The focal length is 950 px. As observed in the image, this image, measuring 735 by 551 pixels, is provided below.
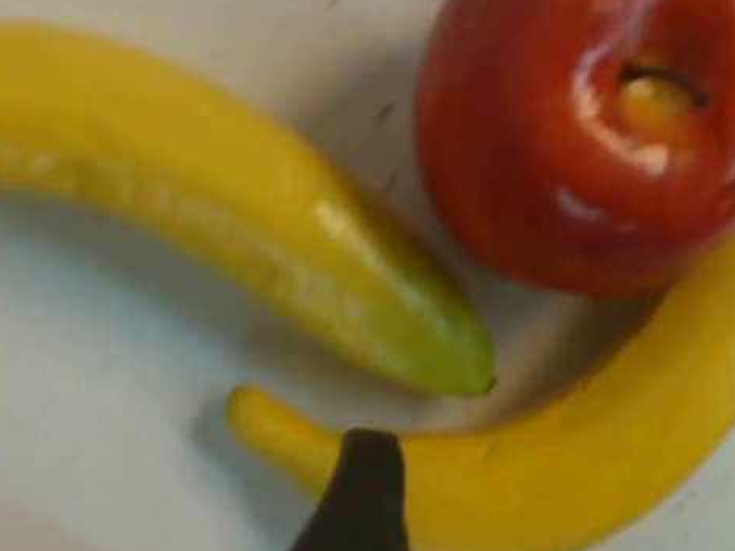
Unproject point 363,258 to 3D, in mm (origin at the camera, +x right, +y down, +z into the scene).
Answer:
(-1, -4, 225)

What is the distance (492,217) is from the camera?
20.8 centimetres

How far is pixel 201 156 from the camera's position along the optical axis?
221 millimetres

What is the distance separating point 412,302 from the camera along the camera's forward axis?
228 millimetres

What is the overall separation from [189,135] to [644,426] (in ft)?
0.42

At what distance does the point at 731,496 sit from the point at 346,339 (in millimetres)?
122

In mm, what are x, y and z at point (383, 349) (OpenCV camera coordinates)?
(4, 18, 231)

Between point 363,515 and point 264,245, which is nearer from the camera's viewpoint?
point 363,515

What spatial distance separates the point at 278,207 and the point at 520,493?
88 mm

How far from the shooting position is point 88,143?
216 mm

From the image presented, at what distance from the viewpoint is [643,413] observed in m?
0.23

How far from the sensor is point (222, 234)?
0.22 metres

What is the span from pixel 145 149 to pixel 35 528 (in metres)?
0.10

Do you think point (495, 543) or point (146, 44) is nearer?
point (495, 543)

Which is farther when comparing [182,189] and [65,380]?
[65,380]

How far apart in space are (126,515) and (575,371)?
12.7 cm

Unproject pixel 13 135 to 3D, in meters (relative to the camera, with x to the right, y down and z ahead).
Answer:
(-0.080, -0.032, 0.215)

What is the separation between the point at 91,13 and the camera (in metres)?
0.25

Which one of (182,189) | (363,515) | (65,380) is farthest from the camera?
(65,380)

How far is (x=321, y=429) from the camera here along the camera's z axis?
9.62 inches

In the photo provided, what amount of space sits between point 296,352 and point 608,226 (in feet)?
0.31

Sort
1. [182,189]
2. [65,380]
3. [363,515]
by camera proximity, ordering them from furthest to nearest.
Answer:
[65,380]
[182,189]
[363,515]

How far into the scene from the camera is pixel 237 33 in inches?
10.13
